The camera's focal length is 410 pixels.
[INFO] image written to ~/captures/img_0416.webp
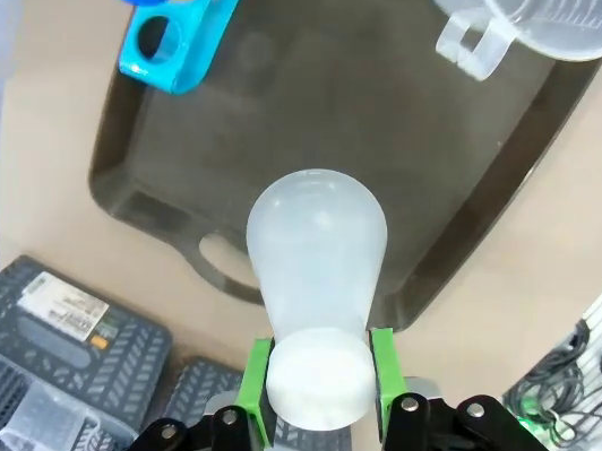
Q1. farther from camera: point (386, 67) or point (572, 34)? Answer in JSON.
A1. {"value": "point (386, 67)"}

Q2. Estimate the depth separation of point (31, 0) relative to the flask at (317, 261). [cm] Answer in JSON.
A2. {"value_cm": 7.8}

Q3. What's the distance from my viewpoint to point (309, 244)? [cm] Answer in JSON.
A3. {"value_cm": 17.8}

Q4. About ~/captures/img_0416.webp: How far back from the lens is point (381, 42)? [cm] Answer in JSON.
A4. {"value_cm": 24.9}

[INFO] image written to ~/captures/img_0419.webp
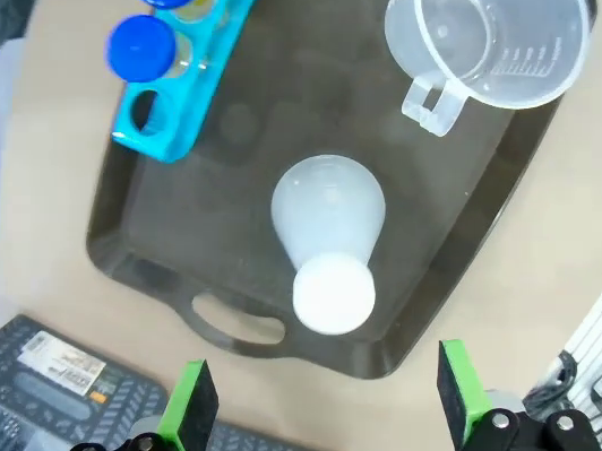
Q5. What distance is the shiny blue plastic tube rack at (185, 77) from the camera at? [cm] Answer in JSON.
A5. {"value_cm": 22.9}

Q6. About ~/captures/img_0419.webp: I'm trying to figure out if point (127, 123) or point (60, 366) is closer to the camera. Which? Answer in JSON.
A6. {"value": "point (127, 123)"}

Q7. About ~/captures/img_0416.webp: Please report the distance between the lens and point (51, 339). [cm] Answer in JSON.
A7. {"value_cm": 31.3}

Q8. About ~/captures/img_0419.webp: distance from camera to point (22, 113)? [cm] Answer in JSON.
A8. {"value_cm": 29.9}

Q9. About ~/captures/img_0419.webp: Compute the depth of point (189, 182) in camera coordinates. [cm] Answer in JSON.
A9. {"value_cm": 31.3}

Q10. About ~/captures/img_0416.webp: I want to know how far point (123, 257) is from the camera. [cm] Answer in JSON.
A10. {"value_cm": 36.2}

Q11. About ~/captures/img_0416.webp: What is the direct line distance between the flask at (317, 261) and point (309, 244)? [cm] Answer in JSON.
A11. {"value_cm": 1.2}

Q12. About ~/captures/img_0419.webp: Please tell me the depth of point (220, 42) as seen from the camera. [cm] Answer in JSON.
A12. {"value_cm": 24.1}

